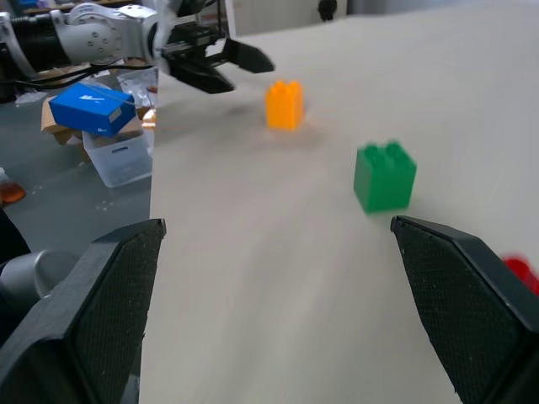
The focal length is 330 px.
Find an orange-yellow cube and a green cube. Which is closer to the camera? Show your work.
Orange-yellow cube: pixel (285, 113), depth ~ 34.3 cm
Green cube: pixel (386, 170), depth ~ 22.1 cm
Compare the depths: 22.1 < 34.3
Closer to the camera: green cube
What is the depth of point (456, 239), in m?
0.07
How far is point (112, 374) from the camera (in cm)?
6.5
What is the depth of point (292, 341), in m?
0.17
